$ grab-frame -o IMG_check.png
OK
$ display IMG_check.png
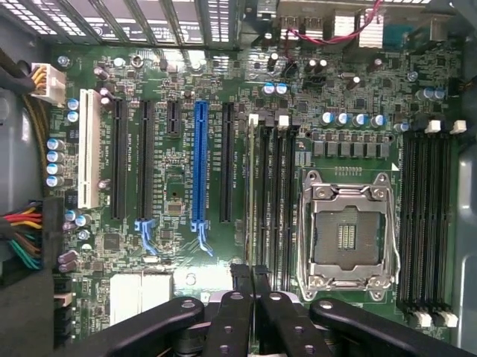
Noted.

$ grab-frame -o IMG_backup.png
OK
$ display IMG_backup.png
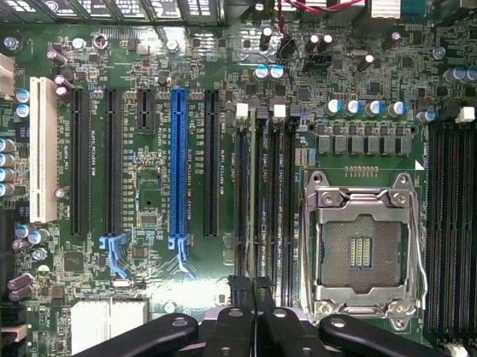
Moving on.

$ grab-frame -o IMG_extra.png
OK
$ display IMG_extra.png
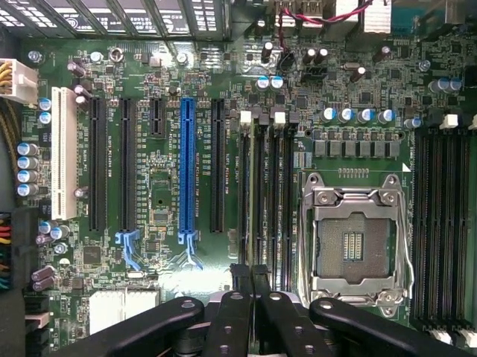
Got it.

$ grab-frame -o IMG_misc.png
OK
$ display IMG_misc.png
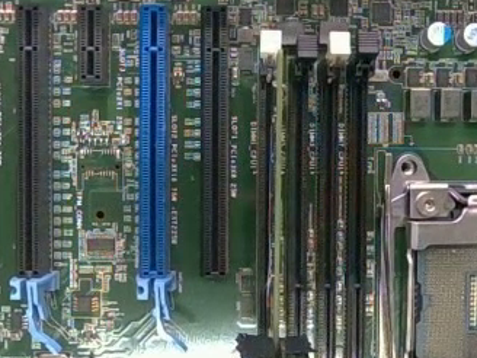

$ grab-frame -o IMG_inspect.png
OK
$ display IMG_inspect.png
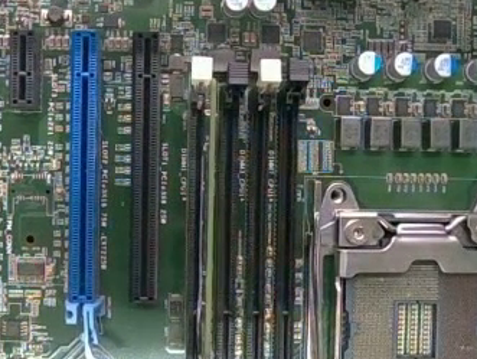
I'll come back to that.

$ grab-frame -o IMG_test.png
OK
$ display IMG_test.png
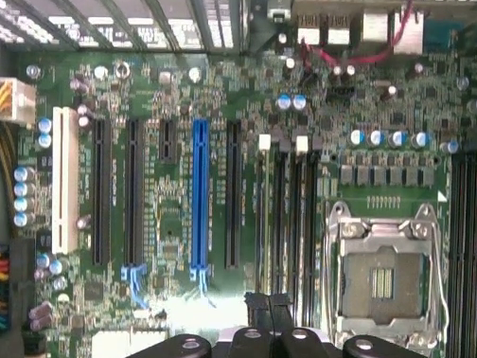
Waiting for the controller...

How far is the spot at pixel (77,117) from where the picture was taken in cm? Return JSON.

{"estimate_cm": 23.3}

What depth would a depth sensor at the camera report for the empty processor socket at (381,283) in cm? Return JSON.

{"estimate_cm": 23.2}

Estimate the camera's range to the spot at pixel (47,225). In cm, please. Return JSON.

{"estimate_cm": 23.8}

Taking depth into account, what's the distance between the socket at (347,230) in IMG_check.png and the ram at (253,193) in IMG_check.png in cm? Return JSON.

{"estimate_cm": 8.0}

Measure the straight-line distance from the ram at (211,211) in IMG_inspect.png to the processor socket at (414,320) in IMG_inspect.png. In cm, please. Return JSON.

{"estimate_cm": 8.1}

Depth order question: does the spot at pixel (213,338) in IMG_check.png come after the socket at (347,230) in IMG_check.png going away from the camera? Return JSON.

{"estimate": false}

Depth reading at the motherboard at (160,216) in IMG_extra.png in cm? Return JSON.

{"estimate_cm": 20.5}

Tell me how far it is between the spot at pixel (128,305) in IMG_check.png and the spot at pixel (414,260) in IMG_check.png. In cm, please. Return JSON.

{"estimate_cm": 22.6}

